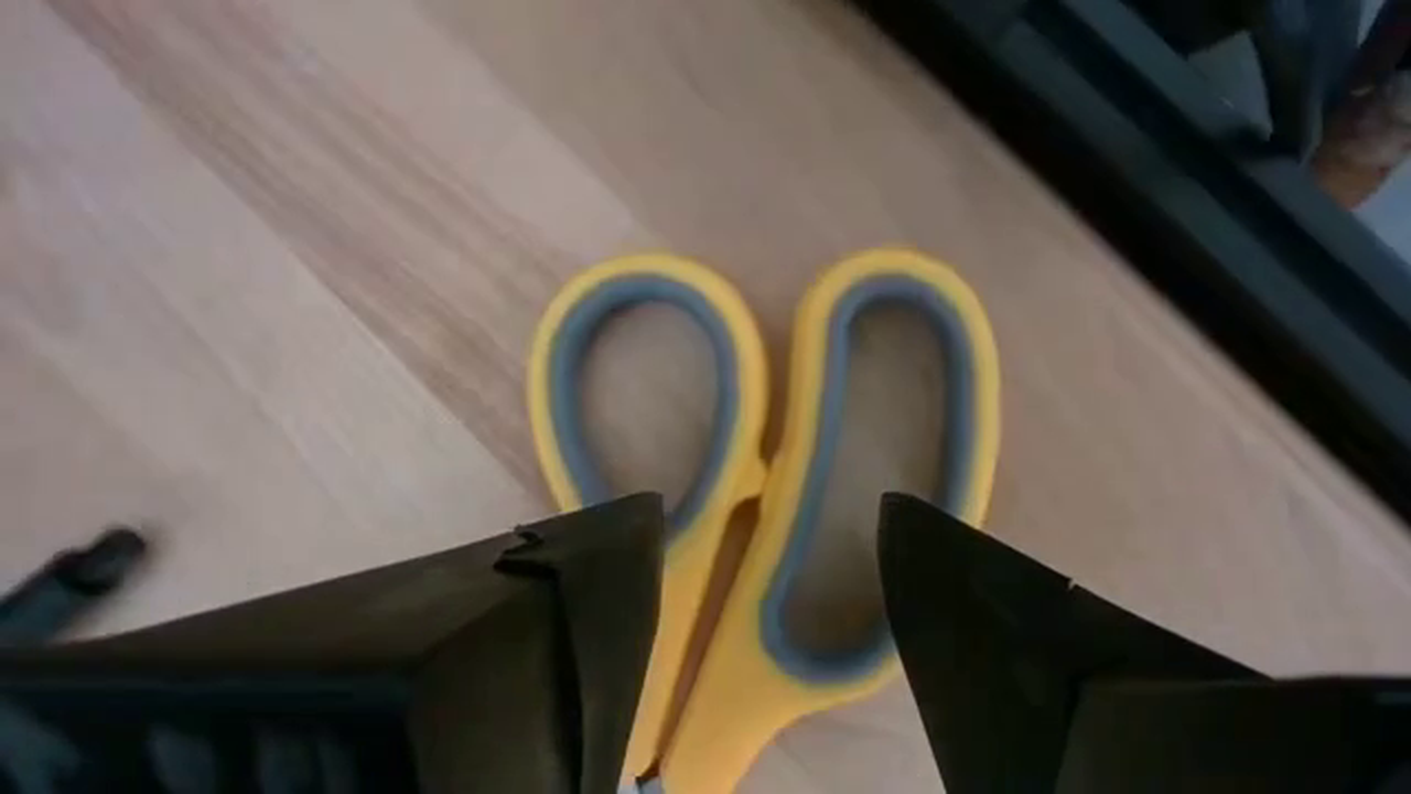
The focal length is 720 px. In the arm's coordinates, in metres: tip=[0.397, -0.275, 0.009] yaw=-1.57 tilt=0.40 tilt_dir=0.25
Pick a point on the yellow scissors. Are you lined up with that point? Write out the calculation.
Yellow scissors: at (763, 477)
Spot straight below the gripper: (778, 528)
Gap right in the picture ≈ -0.002 m
Gap up in the picture ≈ 0.008 m
Picture right, in the arm's axes = (cos(yaw), sin(yaw)) = (cos(-1.57), sin(-1.57)) = (0.001, -1.000)
Picture up, in the arm's axes = (-sin(yaw), cos(yaw)) = (1.000, 0.001)
Move = gap right * picture right + gap up * picture up = -0.002 * (0.001, -1.000) + 0.008 * (1.000, 0.001) = (0.008, 0.002) m
Goal = tip + move = (0.397, -0.275) + (0.008, 0.002) = (0.405, -0.273) m
Distance to move = sqrt(0.008^2 + 0.002^2) = 0.008 m
Lined up (within 0.02 m)? 0.008 < 0.02, so yes
